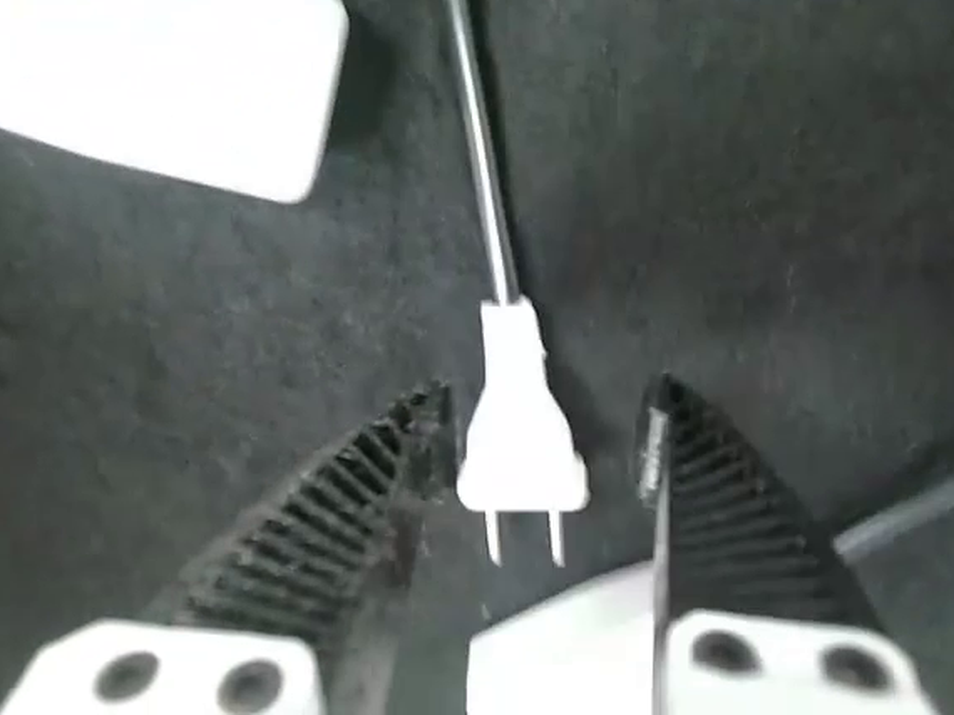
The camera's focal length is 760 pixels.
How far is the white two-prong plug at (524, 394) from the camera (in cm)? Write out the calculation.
True size ≈ 3.9 cm
Endpoints: (522, 512), (527, 301)
Size in pixels = sqrt((527 - 522)^2 + (512 - 301)^2) = 211 px
Depth = focal length * true size / size in pixels = 760 * 3.9 / 211 = 14.0 cm
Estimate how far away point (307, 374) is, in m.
0.149
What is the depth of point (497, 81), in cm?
12.4
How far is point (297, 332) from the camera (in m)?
0.145
